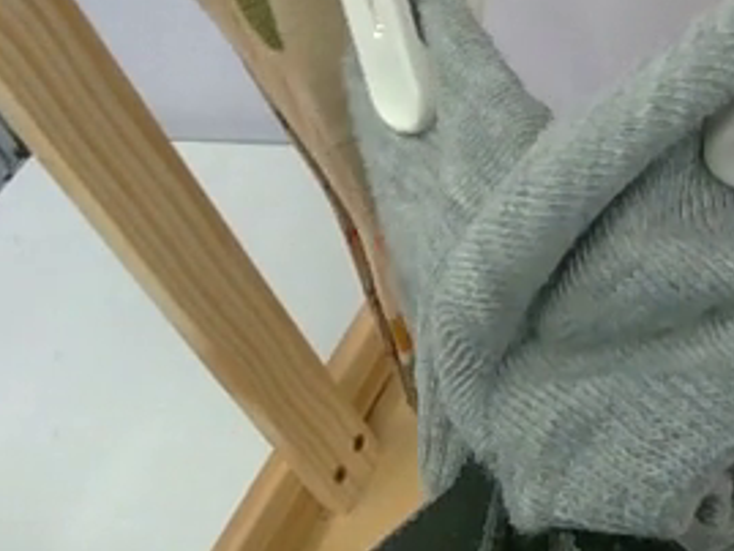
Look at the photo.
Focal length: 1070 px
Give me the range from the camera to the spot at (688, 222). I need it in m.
0.106 meters
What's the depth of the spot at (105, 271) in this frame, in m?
0.882 meters
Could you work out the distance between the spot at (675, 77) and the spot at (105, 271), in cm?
81.5 centimeters
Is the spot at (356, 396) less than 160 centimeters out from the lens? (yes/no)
Yes
